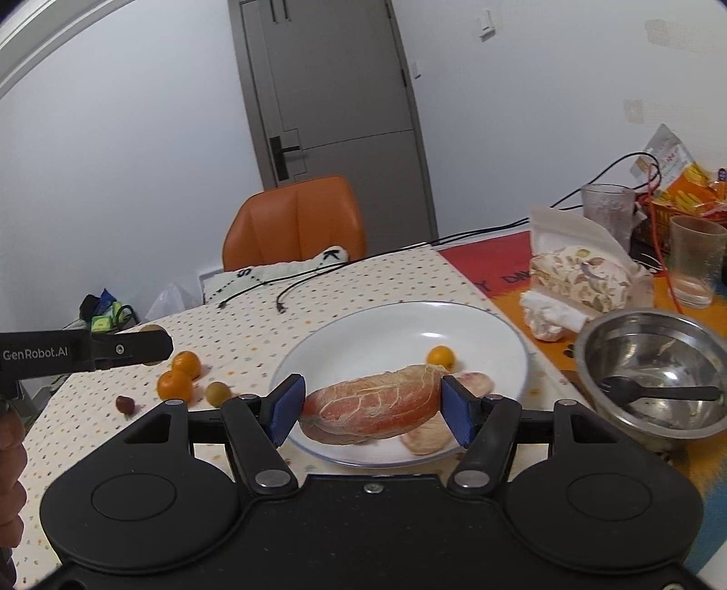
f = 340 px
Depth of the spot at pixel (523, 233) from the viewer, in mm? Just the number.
632

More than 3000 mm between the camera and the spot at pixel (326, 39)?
no

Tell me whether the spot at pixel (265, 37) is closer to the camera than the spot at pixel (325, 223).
no

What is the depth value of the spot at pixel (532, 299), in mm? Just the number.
313

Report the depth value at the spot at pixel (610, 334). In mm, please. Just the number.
231

